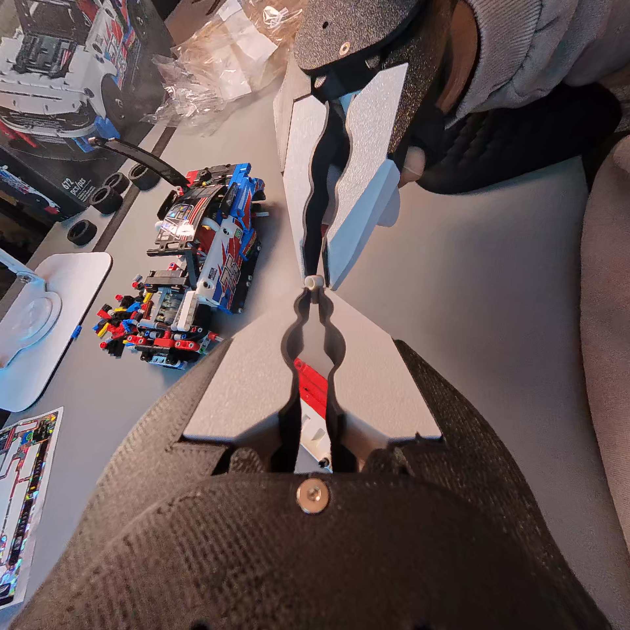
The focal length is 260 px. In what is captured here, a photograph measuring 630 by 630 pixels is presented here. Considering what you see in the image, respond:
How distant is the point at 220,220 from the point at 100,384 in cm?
22.8

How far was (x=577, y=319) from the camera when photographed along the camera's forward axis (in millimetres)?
194

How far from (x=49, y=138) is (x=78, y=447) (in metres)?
0.46

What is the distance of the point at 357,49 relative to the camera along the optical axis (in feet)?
0.41

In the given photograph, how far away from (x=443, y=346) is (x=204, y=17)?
2.956 ft

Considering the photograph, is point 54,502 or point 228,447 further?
point 54,502

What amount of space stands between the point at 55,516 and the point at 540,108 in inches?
23.70

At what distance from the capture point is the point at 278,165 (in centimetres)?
36.9

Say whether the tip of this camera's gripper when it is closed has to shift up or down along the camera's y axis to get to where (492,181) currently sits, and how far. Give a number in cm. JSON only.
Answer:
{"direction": "up", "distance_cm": 11.6}

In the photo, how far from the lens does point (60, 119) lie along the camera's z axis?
41.1 cm

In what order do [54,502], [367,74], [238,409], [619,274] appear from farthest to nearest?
[54,502] > [619,274] > [367,74] > [238,409]

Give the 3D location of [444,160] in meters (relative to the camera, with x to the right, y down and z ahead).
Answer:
(0.130, -0.156, 0.267)

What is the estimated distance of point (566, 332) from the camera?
0.19 m

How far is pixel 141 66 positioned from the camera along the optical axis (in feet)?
1.60

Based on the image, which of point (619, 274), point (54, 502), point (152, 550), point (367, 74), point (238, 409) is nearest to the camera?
point (152, 550)

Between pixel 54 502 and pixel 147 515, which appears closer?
pixel 147 515

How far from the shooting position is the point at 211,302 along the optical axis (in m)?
0.26

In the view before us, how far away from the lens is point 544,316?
0.660ft

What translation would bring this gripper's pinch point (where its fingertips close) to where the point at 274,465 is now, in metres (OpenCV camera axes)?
(-0.032, 0.133, 0.056)

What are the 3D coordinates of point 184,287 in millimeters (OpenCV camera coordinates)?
(-126, -27, 257)

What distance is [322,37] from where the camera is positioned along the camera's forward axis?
0.14 m

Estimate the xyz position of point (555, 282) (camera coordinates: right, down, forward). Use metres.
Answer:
(0.190, -0.026, 0.209)

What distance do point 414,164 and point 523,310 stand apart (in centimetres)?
15.3

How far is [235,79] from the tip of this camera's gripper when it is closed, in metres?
0.49

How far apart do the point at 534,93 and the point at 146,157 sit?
32.7 centimetres

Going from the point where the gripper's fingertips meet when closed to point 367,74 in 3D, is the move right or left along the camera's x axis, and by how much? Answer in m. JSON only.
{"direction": "right", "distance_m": 0.026}
